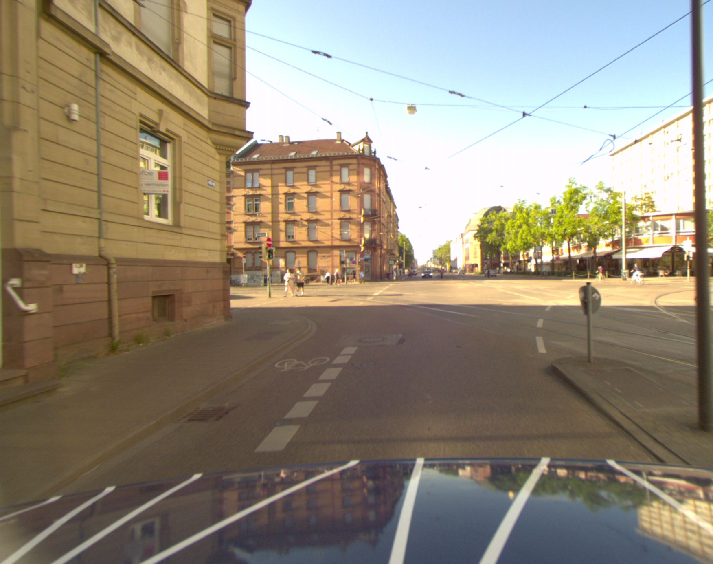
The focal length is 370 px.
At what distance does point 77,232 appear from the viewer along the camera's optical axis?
278 inches

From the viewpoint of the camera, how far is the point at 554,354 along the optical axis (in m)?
7.96

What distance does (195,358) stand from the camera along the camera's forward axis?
7.93m

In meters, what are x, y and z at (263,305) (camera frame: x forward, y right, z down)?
(19.26, -4.26, 1.14)

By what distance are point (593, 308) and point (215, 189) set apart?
17536 millimetres

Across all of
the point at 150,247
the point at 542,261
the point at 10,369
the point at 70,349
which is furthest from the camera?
the point at 542,261

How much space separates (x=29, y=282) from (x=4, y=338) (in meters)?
0.67

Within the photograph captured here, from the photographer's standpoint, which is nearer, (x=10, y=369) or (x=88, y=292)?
(x=10, y=369)

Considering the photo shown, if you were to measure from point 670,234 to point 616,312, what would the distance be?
3683 cm

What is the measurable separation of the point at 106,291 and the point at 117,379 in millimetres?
1762

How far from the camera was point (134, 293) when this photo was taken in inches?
328

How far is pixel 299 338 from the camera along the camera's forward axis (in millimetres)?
9464

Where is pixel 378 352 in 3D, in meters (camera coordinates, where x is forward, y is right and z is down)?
(7.59, 0.53, 1.42)

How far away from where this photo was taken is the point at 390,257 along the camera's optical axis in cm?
6874

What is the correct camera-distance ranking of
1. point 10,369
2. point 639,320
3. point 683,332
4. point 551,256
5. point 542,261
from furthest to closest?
point 551,256 → point 542,261 → point 639,320 → point 683,332 → point 10,369

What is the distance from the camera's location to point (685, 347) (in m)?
7.73

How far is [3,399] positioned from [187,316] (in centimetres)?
510

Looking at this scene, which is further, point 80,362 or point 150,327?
point 150,327

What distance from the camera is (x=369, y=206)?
163ft

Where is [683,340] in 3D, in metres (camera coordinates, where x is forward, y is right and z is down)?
(8.50, 8.71, 1.58)

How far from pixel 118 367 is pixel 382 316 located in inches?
293

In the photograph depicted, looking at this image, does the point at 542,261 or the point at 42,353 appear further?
the point at 542,261

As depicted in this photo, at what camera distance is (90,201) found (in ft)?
23.9
